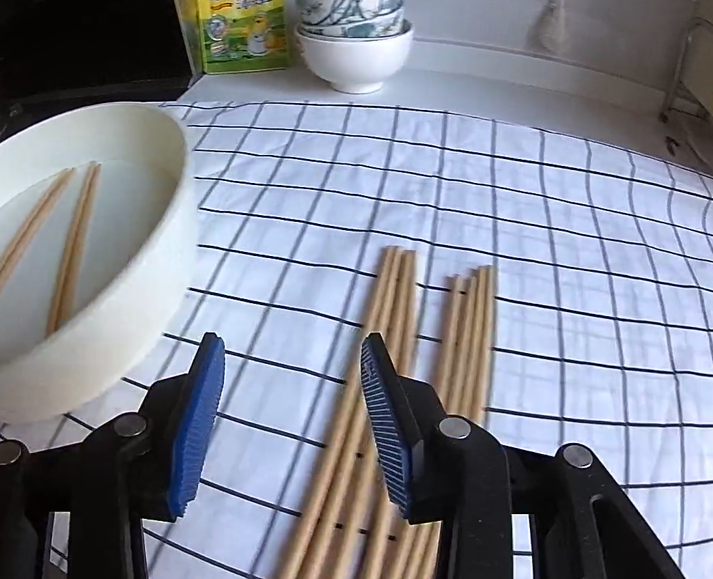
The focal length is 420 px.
Input: Which is closer to where the photo was taken from, the spot at pixel (26,371) or the yellow-green refill pouch located at (246,11)? Return JSON.
Output: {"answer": "spot at pixel (26,371)"}
Input: I want to know how far the spot at pixel (469,371) is from the camera. (Unit: m) Roughly is fine. Return JSON.
Output: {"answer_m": 0.23}
Input: Please give distance of the yellow-green refill pouch located at (246,11) from the pale desk located at (495,86). (Unit: m) Roughly is fine. Return JSON.
Output: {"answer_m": 0.34}
Input: Find the distance between the spot at pixel (310,208) and the camera. (Unit: m) Roughly is fine. Return JSON.
Output: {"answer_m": 0.32}
Input: Taking depth into account, what's the distance between the spot at pixel (26,371) and the spot at pixel (395,347) in m? Roughly is fine. Return JSON.
Output: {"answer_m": 0.20}
Input: depth from camera for the pale desk located at (495,86)
(Unit: m) Roughly is fine. Return JSON.
Output: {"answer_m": 0.47}
Input: How long would a straight line from the spot at pixel (345,219) to the spot at pixel (568,110) be in m? Roughly is fine. Return JSON.
Output: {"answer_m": 0.35}
